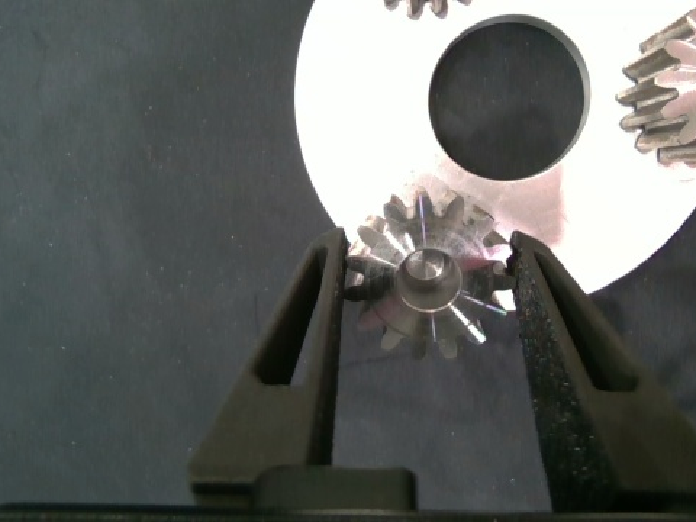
I need the depth offset of point (541, 218) relative to the planetary gear at (429, 273), please. Give it in centimeters. 4.0
Estimate depth: point (692, 190). Give it in centimeters. 14.3
Tell me how far into the scene point (189, 152) sits, measured from the camera. Give it in centimeters. 17.1
